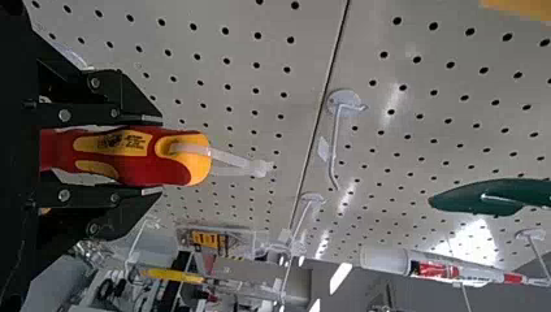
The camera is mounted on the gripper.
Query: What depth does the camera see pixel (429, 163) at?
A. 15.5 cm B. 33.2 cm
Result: B
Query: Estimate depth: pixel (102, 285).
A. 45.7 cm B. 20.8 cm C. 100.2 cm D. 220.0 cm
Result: D
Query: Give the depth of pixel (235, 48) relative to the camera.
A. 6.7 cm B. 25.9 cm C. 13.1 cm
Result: B
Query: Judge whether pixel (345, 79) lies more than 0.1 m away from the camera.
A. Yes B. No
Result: A
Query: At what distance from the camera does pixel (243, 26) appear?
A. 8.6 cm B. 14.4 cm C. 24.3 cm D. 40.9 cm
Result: C
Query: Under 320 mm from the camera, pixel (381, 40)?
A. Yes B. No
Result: A
